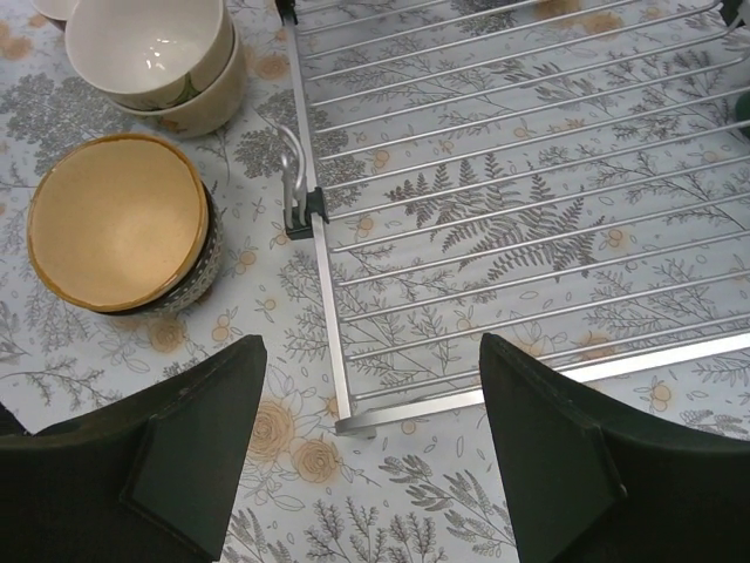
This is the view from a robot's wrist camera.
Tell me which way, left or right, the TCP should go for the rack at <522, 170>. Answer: right
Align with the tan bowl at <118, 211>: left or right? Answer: left
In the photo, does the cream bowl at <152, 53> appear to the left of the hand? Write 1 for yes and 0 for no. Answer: 1
